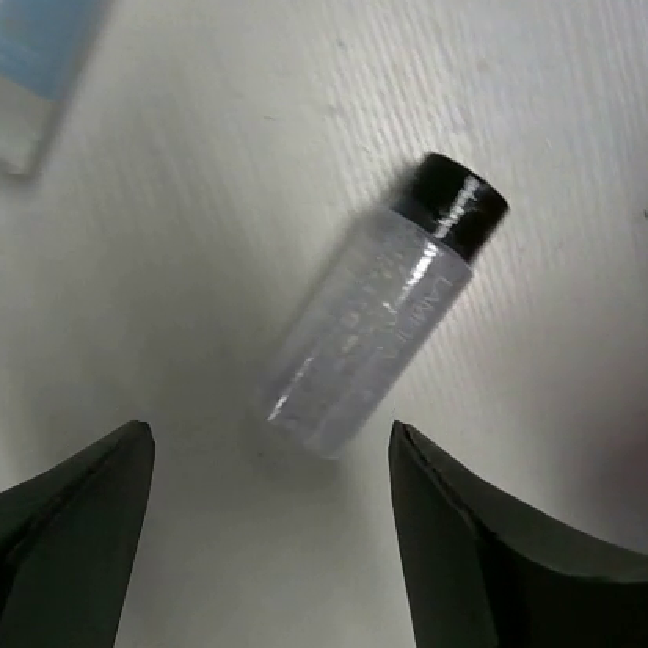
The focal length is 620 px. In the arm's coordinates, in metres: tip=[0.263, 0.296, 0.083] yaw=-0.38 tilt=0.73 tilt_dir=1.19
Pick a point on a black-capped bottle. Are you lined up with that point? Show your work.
Black-capped bottle: pixel (382, 320)
Spot straight below the gripper: (276, 394)
Gap right in the picture ≈ 0.030 m
Gap up in the picture ≈ 0.026 m
Picture right, in the arm's axes = (cos(yaw), sin(yaw)) = (cos(-0.38), sin(-0.38)) = (0.929, -0.371)
Picture up, in the arm's axes = (-sin(yaw), cos(yaw)) = (0.371, 0.929)
Move = gap right * picture right + gap up * picture up = 0.030 * (0.929, -0.371) + 0.026 * (0.371, 0.929) = (0.038, 0.013) m
Goal = tip + move = (0.263, 0.296) + (0.038, 0.013) = (0.301, 0.309) m
Distance to move = sqrt(0.038^2 + 0.013^2) = 0.040 m
Lined up (within 0.02 m)? 0.040 >= 0.02, so no
